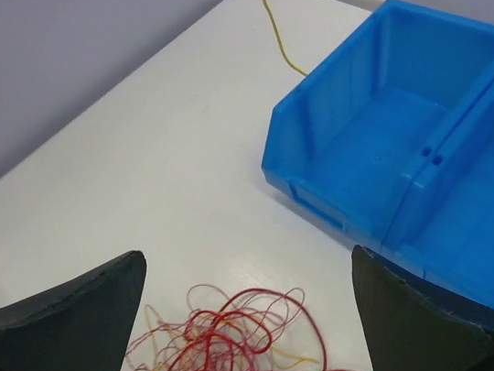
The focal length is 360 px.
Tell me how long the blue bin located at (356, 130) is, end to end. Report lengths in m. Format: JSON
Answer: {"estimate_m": 0.250}
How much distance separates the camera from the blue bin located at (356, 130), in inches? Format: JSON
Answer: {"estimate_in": 17.9}
